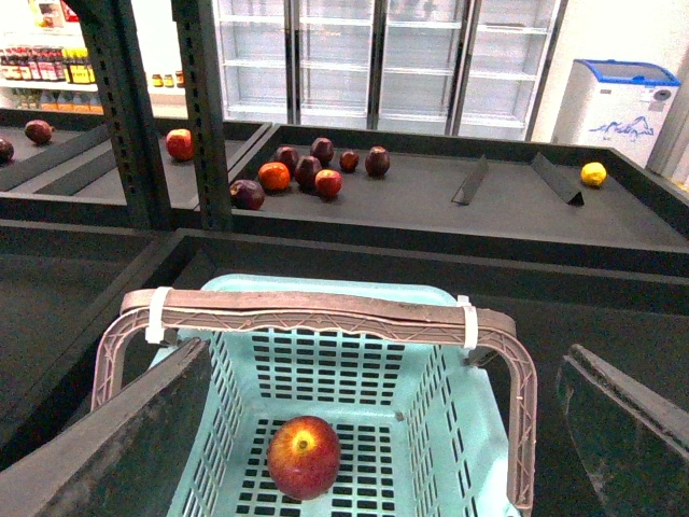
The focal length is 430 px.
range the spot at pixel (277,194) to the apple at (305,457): 0.872 m.
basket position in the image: (475,432)
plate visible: False.
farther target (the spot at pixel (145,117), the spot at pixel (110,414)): The spot at pixel (145,117).
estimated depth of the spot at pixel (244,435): 0.517 m.
